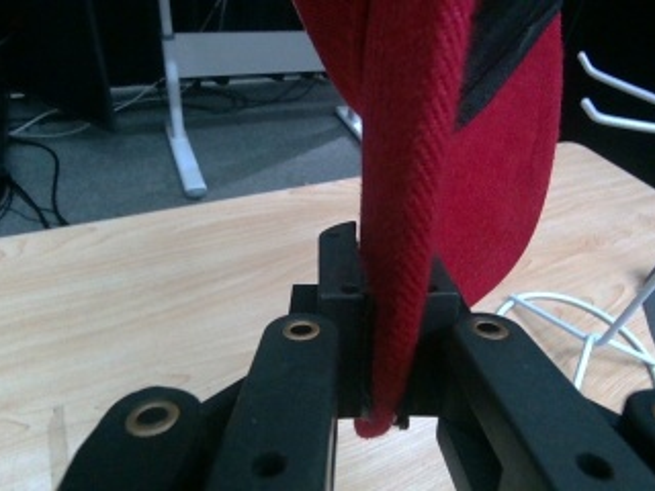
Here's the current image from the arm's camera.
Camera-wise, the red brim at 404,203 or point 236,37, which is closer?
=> The red brim at 404,203.
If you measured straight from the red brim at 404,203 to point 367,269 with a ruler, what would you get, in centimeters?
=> About 1.9 cm.
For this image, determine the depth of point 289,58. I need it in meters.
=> About 1.652 m.
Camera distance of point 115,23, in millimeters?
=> About 1740 mm.
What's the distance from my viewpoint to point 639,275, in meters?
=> About 0.459 m.
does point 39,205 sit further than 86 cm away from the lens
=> Yes.
